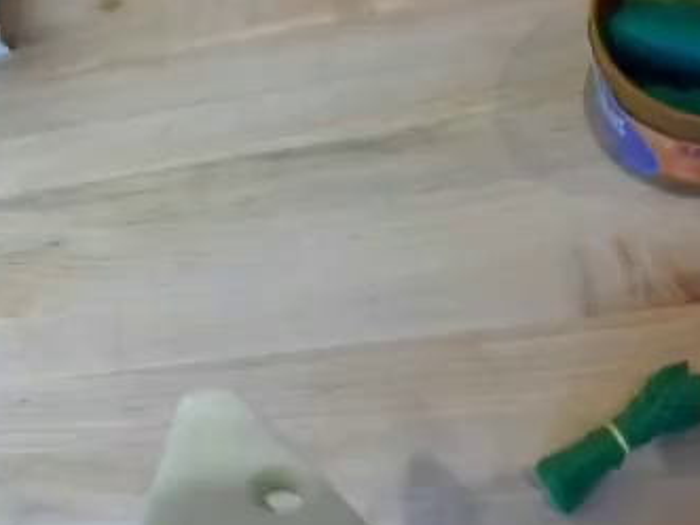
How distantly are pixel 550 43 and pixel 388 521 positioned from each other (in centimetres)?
30.9

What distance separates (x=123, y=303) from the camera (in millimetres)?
506

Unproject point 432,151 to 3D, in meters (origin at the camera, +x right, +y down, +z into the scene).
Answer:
(0.052, -0.069, 0.485)

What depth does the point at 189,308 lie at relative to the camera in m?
0.492

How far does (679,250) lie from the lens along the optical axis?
1.396ft

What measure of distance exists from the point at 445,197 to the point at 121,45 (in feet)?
0.907

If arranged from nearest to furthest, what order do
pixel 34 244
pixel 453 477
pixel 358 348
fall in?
1. pixel 453 477
2. pixel 358 348
3. pixel 34 244

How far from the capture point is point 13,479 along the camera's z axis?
48.5 centimetres

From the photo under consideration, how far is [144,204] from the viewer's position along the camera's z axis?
0.527 m

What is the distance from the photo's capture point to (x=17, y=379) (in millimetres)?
507

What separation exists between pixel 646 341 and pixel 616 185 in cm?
9.5

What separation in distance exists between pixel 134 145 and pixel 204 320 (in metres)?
0.144

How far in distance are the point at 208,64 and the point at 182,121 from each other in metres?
0.046

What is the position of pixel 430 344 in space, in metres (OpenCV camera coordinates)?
(0.047, 0.047, 0.444)

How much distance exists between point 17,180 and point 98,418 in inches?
7.49

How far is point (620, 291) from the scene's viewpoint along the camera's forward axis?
427 mm

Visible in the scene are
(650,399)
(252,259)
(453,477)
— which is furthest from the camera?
(252,259)

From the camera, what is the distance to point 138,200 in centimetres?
52.9

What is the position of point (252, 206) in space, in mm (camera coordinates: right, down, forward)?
(-63, -36, 505)

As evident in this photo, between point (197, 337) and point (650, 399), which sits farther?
point (197, 337)

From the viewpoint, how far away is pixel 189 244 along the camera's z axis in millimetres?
508

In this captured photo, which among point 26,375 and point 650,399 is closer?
point 650,399

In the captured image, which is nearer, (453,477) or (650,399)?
(650,399)
